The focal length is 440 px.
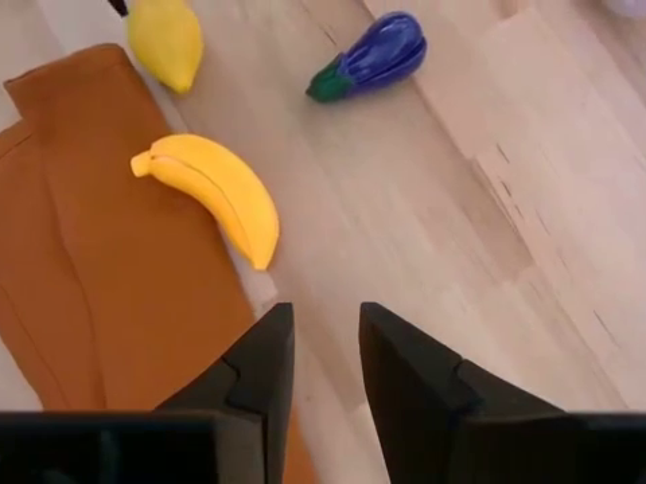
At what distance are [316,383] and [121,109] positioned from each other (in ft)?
0.67

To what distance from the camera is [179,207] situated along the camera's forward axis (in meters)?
0.25

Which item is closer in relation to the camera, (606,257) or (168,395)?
(168,395)

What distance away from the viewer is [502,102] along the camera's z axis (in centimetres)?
28.1

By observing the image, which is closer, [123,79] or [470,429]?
[470,429]

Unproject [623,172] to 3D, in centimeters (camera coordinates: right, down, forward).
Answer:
(18.3, -4.2, 27.7)

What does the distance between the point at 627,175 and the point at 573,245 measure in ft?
0.18

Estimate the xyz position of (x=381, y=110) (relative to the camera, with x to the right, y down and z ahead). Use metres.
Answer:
(0.036, -0.083, 0.278)

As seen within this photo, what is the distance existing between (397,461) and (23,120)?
0.30 m

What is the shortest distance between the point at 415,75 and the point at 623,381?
21.9cm

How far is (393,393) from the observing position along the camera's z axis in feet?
0.27

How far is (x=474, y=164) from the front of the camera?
0.901 feet

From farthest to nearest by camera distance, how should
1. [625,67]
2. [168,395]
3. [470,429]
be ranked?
1. [625,67]
2. [168,395]
3. [470,429]

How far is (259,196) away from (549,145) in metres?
0.18

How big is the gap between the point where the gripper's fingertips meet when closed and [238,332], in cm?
15.1

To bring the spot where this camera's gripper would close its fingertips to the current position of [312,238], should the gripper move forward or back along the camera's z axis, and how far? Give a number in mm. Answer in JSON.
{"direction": "forward", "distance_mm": 156}

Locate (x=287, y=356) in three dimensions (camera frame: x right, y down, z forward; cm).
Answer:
(-0.7, 2.1, 8.0)

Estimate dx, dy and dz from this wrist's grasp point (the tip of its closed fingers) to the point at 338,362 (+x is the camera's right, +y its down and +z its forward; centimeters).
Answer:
(0.6, 5.1, 14.6)

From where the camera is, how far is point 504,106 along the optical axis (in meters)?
0.28

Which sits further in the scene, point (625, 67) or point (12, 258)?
point (625, 67)

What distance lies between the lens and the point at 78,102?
25.5 cm

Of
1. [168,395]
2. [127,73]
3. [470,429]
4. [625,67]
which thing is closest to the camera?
[470,429]

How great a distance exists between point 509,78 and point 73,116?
0.27 meters

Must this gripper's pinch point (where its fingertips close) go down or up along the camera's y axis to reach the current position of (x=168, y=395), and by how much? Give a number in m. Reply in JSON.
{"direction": "down", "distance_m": 0.069}

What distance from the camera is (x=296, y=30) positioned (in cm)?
28.4

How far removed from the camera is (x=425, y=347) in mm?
81

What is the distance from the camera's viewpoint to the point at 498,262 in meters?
0.27
